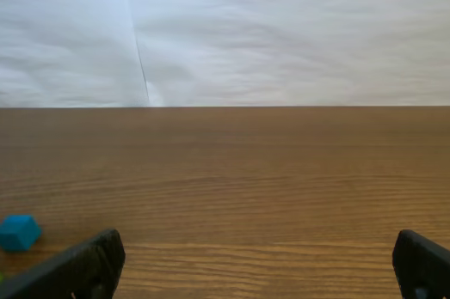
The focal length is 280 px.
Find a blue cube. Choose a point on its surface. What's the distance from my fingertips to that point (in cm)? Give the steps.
Where the fingertips would meet: pixel (257, 244), depth ≈ 9.9 cm
Blue cube: pixel (16, 232), depth ≈ 29.5 cm
Ahead = object depth - fingertip depth = 29.5 - 9.9 = 19.6 cm
Right of the fingertips ≈ -25.3 cm
Down from the fingertips ≈ 4.8 cm
Total distance = √(ahead² + right² + down²) = √(19.6² + (-25.3)² + 4.8²) = 32.4 cm
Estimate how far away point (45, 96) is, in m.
0.623
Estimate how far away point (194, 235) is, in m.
0.322
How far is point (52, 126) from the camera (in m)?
0.555
